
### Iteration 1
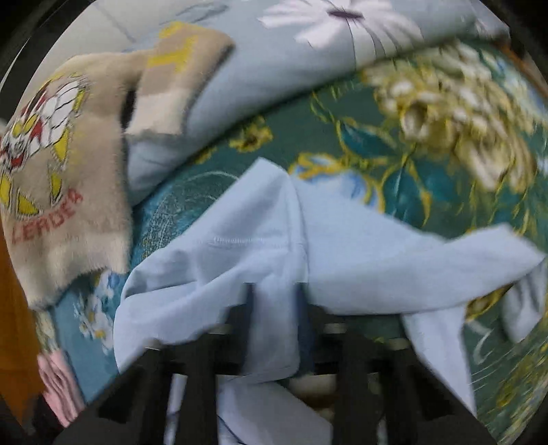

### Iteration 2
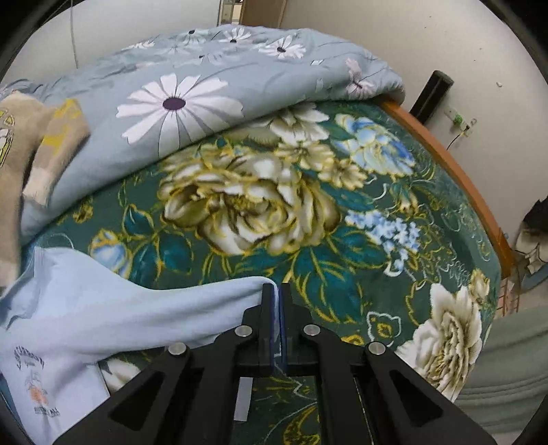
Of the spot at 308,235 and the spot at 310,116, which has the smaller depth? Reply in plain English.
The spot at 308,235 is in front.
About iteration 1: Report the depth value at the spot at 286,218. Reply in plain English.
Roughly 0.142 m.
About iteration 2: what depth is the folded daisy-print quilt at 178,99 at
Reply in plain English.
Its depth is about 0.262 m.
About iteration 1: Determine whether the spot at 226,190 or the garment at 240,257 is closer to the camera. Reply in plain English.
The garment at 240,257.
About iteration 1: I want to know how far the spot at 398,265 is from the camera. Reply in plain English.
About 0.103 m from the camera.
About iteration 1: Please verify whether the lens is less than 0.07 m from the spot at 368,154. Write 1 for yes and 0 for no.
0
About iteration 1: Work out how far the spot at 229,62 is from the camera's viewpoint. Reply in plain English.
Around 0.151 m.
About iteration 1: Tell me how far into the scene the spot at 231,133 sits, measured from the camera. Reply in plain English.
0.193 m, roughly.
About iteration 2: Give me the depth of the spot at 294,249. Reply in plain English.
About 0.241 m from the camera.
